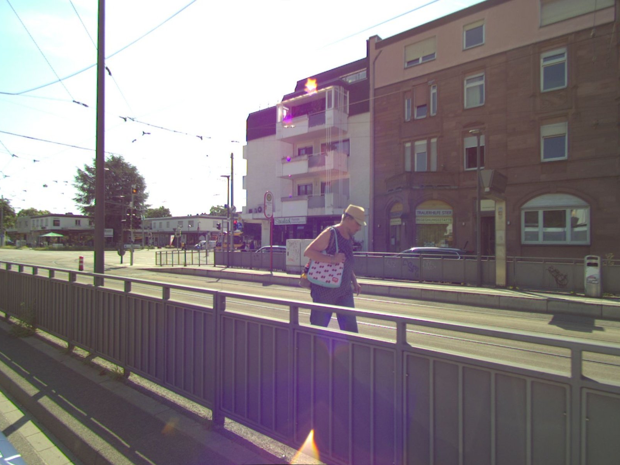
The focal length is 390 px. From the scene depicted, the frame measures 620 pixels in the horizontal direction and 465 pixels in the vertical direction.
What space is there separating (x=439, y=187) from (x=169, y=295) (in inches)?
654

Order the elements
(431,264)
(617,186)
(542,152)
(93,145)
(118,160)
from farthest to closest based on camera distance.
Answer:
(118,160), (542,152), (617,186), (431,264), (93,145)

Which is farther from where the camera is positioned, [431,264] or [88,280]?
[88,280]

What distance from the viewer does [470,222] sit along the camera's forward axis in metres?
21.9

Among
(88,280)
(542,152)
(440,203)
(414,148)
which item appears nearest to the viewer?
(88,280)

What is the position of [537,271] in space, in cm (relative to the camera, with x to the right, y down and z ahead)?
(647, 109, 1144)

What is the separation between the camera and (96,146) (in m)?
4.31

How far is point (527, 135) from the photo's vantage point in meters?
20.3

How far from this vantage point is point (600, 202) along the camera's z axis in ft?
60.6

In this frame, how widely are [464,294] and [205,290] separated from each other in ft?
25.8

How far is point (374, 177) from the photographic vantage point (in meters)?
25.7

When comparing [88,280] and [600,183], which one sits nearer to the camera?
[88,280]

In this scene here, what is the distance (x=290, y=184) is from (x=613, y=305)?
23671 mm

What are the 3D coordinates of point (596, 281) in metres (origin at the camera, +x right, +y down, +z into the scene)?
(7.20, 1.19, 10.17)

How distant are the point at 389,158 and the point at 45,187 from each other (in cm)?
4153

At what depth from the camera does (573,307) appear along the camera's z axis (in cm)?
902

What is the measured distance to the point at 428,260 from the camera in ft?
43.9

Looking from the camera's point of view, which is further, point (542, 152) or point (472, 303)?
point (542, 152)

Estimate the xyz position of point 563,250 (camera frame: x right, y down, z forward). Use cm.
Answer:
(1222, 85, 1945)

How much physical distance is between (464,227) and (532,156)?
15.4 feet

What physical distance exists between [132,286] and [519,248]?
1841 centimetres

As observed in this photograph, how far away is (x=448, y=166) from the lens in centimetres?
2284

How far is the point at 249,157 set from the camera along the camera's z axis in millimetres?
33137
